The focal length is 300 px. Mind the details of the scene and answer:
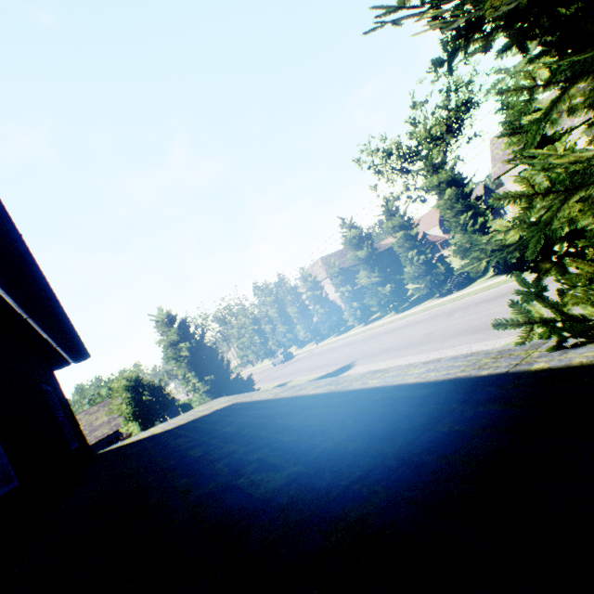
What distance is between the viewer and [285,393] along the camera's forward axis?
7148mm

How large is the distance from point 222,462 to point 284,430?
2.59 feet

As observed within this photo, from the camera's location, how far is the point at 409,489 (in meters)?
1.46

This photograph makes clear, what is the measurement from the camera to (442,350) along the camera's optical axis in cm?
1409

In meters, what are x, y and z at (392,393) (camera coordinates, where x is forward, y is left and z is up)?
(3.47, -1.11, -1.13)

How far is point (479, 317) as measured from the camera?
15867mm

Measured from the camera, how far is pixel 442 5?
3082 mm

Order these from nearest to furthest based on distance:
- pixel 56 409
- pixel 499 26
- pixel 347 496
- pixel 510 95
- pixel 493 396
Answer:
pixel 347 496
pixel 493 396
pixel 510 95
pixel 499 26
pixel 56 409

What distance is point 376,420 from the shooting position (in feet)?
8.80

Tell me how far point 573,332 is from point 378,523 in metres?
2.71

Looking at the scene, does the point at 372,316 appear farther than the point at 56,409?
Yes

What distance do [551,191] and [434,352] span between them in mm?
12783

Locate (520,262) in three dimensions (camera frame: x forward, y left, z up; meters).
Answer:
(3.68, -2.77, 0.43)

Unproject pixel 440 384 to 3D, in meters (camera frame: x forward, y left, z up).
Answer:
(3.14, -1.51, -0.93)

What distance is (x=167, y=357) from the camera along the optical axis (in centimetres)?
2097

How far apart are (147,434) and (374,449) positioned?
9.37 meters

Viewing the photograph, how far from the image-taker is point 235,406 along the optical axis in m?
8.23

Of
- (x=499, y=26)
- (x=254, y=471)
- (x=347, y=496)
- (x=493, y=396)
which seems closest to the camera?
(x=347, y=496)

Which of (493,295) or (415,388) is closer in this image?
(415,388)

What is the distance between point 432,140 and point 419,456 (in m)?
44.9

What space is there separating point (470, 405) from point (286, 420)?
2.45m

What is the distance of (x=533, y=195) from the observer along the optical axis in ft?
9.48

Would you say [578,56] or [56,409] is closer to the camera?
[578,56]
